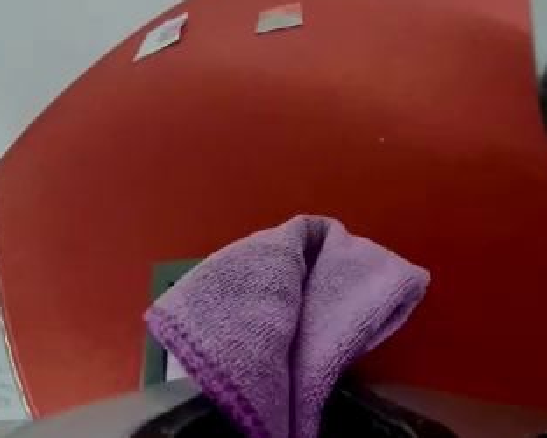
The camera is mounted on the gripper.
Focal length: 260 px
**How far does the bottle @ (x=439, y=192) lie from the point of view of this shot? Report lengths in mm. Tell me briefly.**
There isn't a bottle in this view.

**Which one's further back, the cloth @ (x=295, y=323) or the point at (x=414, y=156)? Tell me briefly.**
The point at (x=414, y=156) lies farther out.

**The point at (x=383, y=316) nearer to the lens than the point at (x=316, y=123)?**
Yep.

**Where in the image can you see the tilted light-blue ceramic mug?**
No tilted light-blue ceramic mug in view, so I can't say.

**How much distance separates the camera from the point at (x=525, y=167)? Report lengths in mm. Tell me briefly.**
Maybe 145mm.

